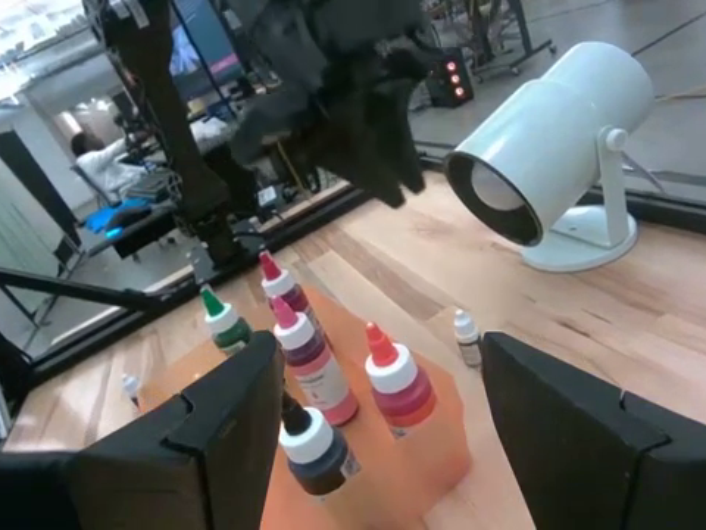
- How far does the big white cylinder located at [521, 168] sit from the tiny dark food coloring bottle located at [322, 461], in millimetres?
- 253 millimetres
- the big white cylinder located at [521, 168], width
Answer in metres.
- 0.099 metres
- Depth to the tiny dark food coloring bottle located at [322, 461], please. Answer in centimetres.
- 24.9 centimetres
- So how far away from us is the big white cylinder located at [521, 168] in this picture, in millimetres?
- 357 millimetres
